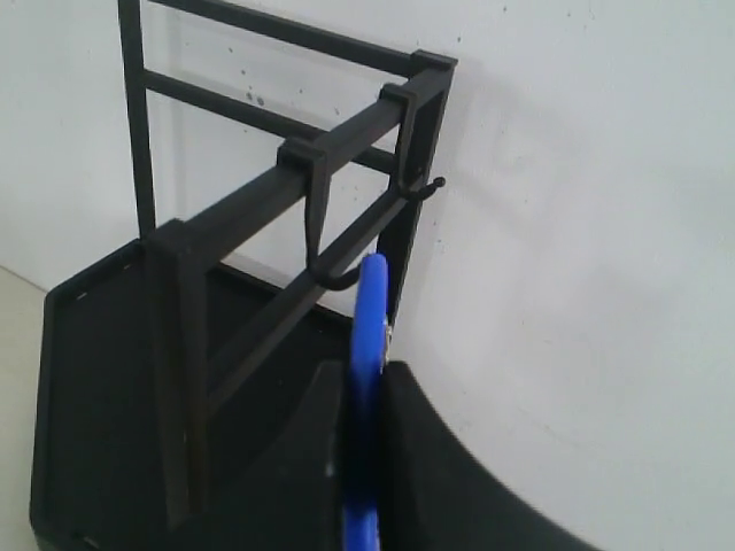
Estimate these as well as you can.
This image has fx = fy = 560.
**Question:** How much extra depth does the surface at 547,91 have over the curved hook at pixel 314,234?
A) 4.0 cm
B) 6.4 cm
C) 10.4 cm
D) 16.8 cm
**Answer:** C)

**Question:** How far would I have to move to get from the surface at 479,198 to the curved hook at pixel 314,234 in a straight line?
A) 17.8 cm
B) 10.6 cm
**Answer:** A)

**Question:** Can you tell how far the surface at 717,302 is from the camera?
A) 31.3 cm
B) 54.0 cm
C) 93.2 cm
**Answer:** A)

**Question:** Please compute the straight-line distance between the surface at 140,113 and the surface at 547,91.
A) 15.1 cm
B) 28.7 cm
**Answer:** B)

